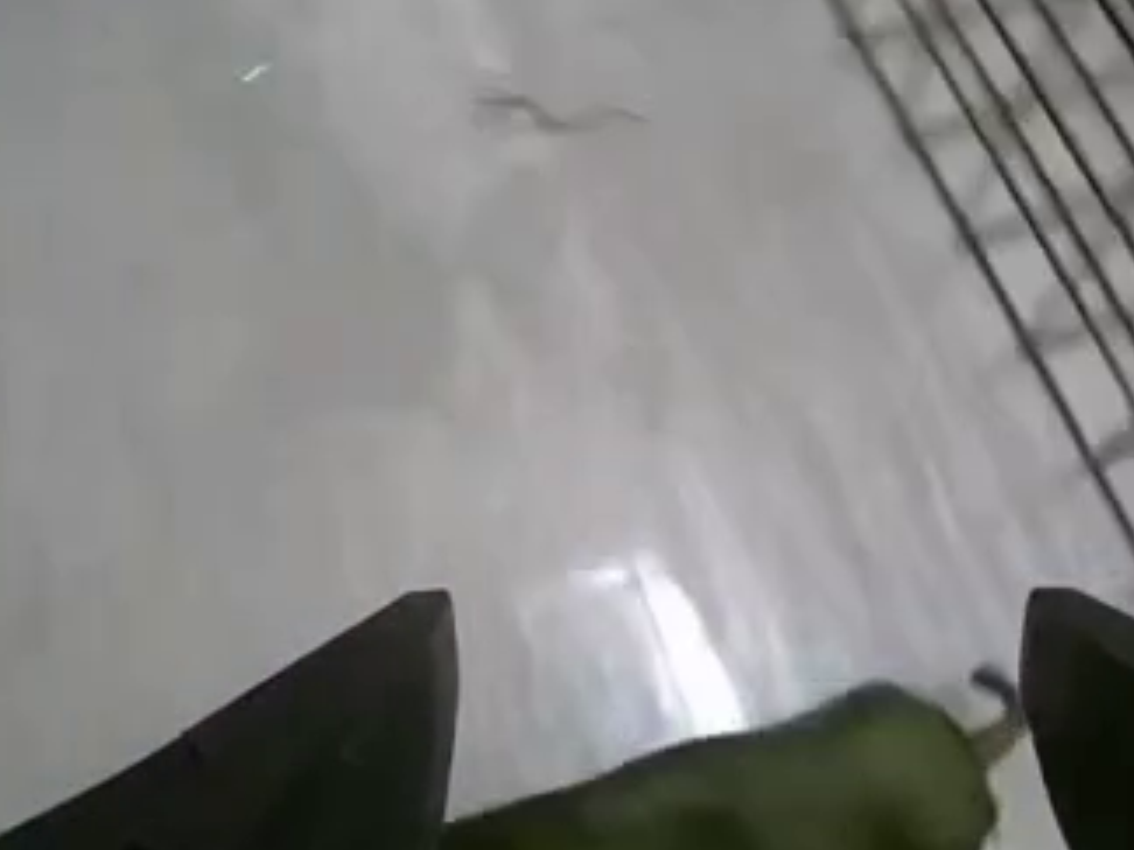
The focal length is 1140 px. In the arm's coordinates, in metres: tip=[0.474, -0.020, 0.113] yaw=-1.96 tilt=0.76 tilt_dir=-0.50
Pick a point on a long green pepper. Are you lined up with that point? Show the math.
Long green pepper: pixel (712, 830)
Where the gripper would land if lowered straight down: (637, 761)
Error right in the picture ≈ 0.011 m
Error up in the picture ≈ -0.012 m
Picture right, in the arm's axes = (cos(yaw), sin(yaw)) = (cos(-1.96), sin(-1.96)) = (-0.379, -0.925)
Picture up, in the arm's axes = (-sin(yaw), cos(yaw)) = (0.925, -0.379)
Move = error right × picture right + error up × picture up = 0.011 × (-0.379, -0.925) + (-0.012) × (0.925, -0.379) = (-0.015, -0.006) m
Target = tip + move = (0.474, -0.020) + (-0.015, -0.006) = (0.459, -0.026) m
Length of the move = √((-0.015)² + (-0.006)²) = 0.016 m
Lined up (within 0.02 m)? 0.016 < 0.02, so yes
